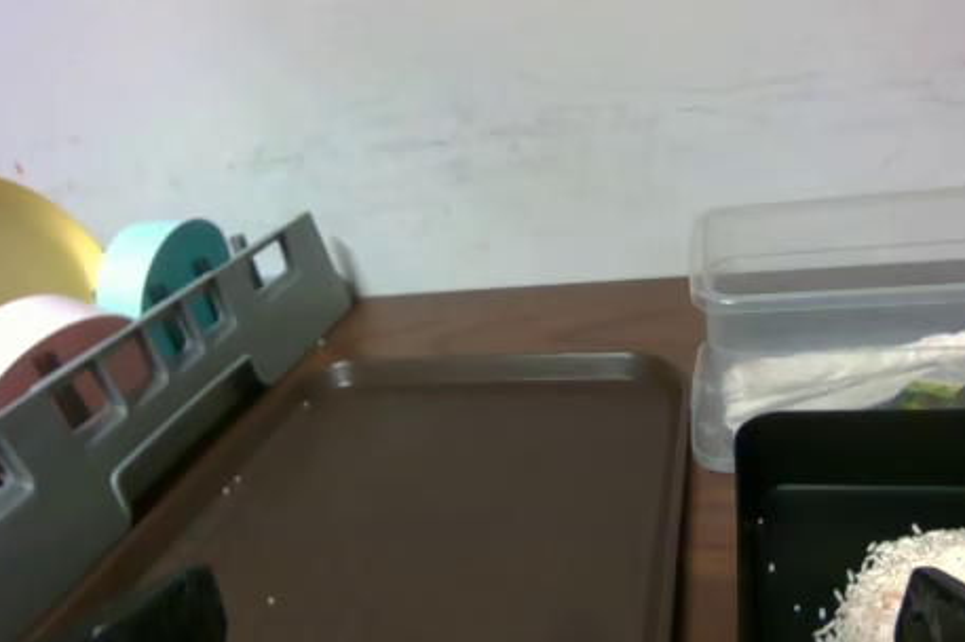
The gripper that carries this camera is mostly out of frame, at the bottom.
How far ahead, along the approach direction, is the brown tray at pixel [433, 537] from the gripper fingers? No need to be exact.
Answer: 0.22 meters along the approach axis.
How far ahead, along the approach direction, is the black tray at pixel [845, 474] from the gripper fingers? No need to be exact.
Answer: 0.22 meters along the approach axis.
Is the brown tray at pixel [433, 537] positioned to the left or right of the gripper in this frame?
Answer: Left, as far as I can tell.
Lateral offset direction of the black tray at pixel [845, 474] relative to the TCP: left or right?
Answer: The black tray at pixel [845, 474]? right.
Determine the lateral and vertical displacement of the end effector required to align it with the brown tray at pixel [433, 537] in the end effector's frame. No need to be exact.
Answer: Shift 0.06 meters left and 0.16 meters down.
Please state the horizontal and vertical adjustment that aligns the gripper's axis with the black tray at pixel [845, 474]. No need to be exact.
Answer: Go 0.15 meters right and 0.12 meters down.
